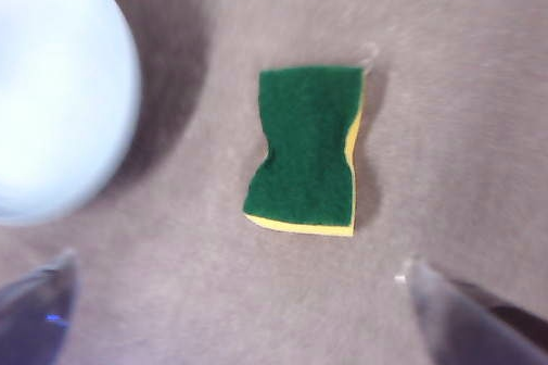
The way the sponge must go, vertically in the frame, to land at the plate near (x=9, y=76) is up.
To reach the sponge, the plate near (x=9, y=76) would have to move horizontally in the image, toward the right.
